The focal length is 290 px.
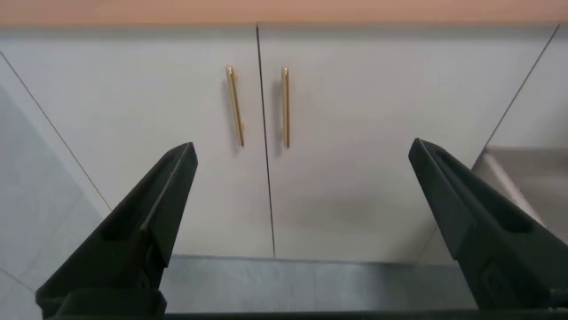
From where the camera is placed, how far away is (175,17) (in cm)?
35.7

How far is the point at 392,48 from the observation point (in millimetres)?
386

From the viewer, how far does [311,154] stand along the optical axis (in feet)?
1.702

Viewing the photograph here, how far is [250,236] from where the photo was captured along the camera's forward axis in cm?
71.8

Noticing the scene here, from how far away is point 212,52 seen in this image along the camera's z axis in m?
0.389

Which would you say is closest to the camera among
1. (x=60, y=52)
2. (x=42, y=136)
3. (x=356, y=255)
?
(x=60, y=52)

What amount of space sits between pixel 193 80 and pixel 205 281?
634 mm

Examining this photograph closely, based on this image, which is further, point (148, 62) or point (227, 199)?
point (227, 199)

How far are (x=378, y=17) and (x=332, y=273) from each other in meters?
0.708

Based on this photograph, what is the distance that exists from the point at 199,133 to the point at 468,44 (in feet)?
1.361

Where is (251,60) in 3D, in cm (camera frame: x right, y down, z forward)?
(-4.5, -13.9, 39.6)

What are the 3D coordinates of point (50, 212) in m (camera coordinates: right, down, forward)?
(-0.435, 0.092, 0.533)

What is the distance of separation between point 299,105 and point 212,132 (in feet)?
0.502

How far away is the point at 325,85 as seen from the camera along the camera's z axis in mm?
425

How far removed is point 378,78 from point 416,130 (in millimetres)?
127

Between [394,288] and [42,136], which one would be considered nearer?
[42,136]

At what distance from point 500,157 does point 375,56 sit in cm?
33.5

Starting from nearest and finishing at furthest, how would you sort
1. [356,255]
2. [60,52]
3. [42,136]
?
[60,52]
[42,136]
[356,255]

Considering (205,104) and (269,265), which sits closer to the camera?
(205,104)

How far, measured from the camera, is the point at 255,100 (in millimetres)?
441

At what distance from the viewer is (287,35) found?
0.373 meters

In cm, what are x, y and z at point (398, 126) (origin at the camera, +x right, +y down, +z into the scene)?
(18.8, -5.9, 47.9)

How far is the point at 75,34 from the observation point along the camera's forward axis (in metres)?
0.375
